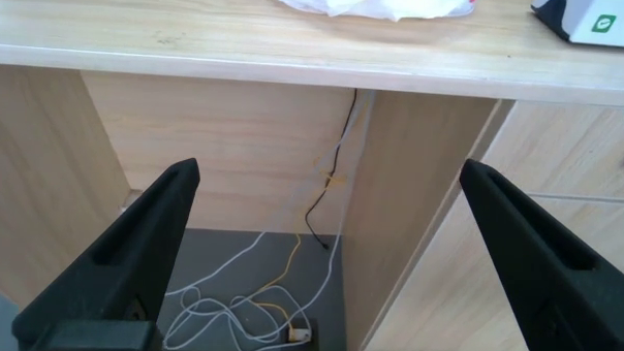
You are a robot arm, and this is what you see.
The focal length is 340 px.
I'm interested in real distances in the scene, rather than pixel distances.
* **range pixel 126,102 to pixel 29,260:** 44.8 cm
* **front-most of pixel 445,250, pixel 107,174:** Pixel 445,250
* **pixel 102,170 or pixel 50,242 farther away:** Pixel 102,170
* **pixel 50,242–pixel 425,165 distance:** 85.8 cm
* **pixel 425,165/pixel 29,260 closer to camera:** Pixel 425,165
* **pixel 126,102 depth estimate:** 92.0 cm
